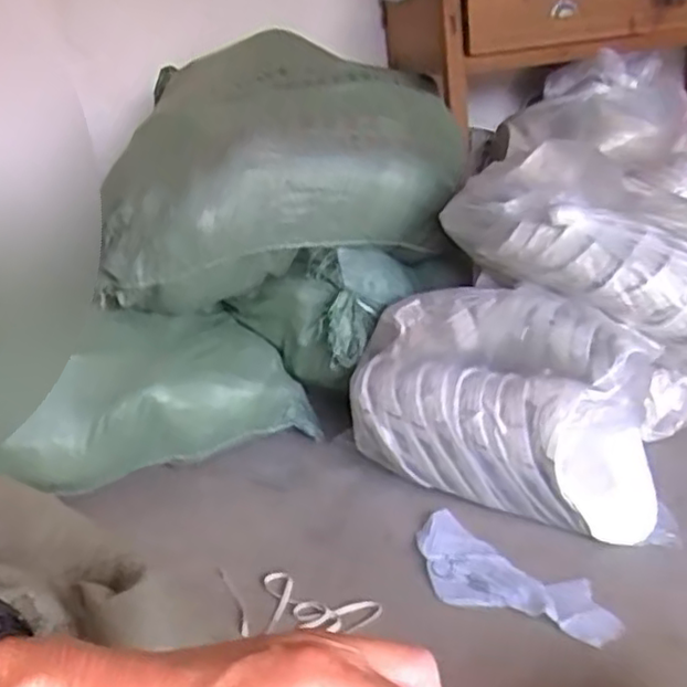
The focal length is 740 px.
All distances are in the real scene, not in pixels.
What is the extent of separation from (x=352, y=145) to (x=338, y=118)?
59 millimetres

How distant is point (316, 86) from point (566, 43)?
21.16 inches

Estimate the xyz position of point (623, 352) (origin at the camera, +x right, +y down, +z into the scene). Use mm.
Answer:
(357, 12, 938)

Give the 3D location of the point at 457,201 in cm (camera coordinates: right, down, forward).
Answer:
(18.8, -23.3, 120.9)

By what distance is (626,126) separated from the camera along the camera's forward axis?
1.297 meters

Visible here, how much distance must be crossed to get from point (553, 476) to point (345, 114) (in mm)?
771

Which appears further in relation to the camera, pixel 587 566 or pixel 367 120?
pixel 367 120

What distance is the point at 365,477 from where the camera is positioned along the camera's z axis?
3.964 feet

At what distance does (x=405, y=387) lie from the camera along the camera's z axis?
1.114 metres

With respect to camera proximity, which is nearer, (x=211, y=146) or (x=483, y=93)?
(x=211, y=146)

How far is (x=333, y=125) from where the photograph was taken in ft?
4.448

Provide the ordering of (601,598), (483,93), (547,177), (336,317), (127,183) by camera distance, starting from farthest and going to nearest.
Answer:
1. (483,93)
2. (127,183)
3. (336,317)
4. (547,177)
5. (601,598)

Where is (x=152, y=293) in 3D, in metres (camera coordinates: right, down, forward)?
(-0.340, -0.090, 1.318)

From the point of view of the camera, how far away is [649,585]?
35.78 inches

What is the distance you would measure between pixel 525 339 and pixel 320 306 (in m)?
0.441

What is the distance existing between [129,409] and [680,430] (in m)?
0.891

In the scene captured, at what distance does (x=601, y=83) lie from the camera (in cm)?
139.2

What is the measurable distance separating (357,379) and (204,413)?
26.2cm

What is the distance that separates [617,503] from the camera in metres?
0.997

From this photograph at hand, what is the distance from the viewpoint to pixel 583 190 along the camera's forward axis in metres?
1.140

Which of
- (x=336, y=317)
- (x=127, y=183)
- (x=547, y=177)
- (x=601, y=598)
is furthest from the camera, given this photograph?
(x=127, y=183)

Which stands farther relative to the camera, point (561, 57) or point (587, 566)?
point (561, 57)

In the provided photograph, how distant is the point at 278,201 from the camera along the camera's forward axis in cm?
131.6
